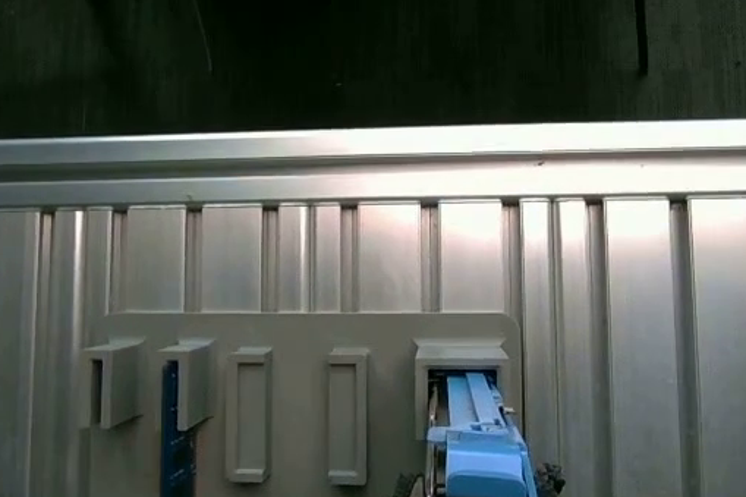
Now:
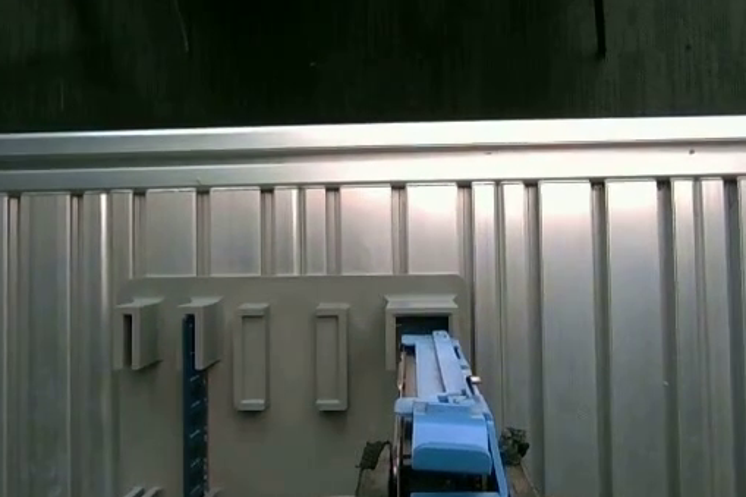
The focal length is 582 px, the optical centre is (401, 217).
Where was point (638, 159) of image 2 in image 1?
[727, 170]
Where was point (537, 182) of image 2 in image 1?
[601, 199]
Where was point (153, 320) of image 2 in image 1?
[132, 366]
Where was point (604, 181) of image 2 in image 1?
[686, 197]
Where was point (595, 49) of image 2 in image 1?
[636, 66]
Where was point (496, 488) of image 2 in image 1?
on the gripper
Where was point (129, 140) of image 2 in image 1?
[111, 148]
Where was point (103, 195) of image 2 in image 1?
[78, 213]
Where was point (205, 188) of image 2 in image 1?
[197, 205]
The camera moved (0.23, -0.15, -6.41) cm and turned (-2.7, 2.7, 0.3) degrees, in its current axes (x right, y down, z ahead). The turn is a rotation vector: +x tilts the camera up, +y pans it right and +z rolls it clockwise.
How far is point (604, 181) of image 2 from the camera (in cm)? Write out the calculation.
In image 1: (686, 197)
Lens distortion: small
Without the rotation = (686, 197) rotated by (2.7, -2.7, -0.3) degrees = (653, 169)
Shift in x = 653 - 604 = 49 px
Pixels from centre = 653 - 401 = 252 px
Depth = (focal length * move right - pixels from centre * move ahead) / shift = (582 * 0.23 - 252 * (-6.41)) / 49 = (133.86 - (-1615.32)) / 49 = 1749.18 / 49 = 35.7 cm
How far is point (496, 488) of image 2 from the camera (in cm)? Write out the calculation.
In image 1: it moves with the camera, so can't triangulate
Depth by eye: about 13.1 cm
